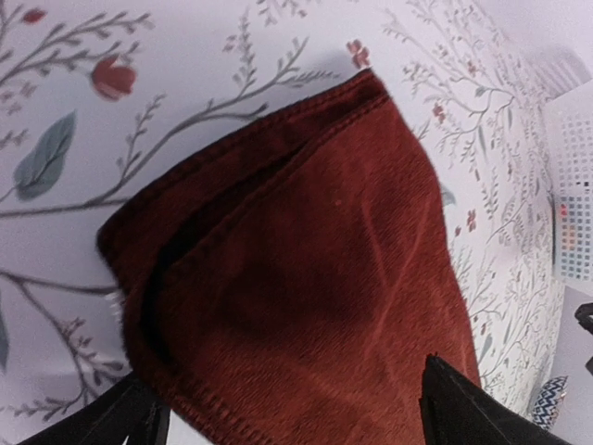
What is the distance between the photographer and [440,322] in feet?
0.57

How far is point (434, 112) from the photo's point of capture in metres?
0.19

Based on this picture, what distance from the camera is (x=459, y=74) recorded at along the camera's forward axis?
0.707 ft

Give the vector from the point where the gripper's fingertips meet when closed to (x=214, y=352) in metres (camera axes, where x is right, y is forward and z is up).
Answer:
(-0.027, 0.004, 0.006)

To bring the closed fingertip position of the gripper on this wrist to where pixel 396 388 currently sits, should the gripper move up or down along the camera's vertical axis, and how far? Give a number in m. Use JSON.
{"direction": "down", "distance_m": 0.041}

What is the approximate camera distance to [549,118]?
34.1 centimetres

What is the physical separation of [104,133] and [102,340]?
0.221ft

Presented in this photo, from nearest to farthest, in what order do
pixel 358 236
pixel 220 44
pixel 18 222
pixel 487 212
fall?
pixel 18 222
pixel 220 44
pixel 358 236
pixel 487 212

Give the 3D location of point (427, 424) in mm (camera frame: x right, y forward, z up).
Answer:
(44, 82, -68)

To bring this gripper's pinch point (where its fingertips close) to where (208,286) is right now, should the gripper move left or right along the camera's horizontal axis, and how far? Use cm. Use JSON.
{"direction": "left", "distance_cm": 2.8}

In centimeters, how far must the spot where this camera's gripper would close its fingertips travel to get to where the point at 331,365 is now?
3.5

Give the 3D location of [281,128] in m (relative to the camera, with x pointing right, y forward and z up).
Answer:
(-0.005, 0.119, 0.035)

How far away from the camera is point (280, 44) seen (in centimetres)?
12.4

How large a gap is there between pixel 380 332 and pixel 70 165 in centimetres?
14.5

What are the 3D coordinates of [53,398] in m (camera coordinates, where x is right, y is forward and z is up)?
(-0.081, 0.073, -0.060)

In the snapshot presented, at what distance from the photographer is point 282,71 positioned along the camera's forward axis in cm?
12.4

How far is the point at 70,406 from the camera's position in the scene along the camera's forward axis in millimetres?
76

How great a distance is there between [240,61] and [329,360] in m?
0.13

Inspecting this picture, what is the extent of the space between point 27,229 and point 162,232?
4.5cm

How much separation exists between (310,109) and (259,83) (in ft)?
0.08

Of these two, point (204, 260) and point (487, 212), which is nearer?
point (204, 260)

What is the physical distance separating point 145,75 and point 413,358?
186mm

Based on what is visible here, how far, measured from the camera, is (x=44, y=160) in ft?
0.25

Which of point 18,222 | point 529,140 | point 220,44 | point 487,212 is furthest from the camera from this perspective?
point 529,140

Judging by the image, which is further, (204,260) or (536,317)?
(536,317)

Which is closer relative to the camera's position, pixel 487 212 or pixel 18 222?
pixel 18 222

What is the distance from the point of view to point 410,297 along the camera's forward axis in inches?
6.21
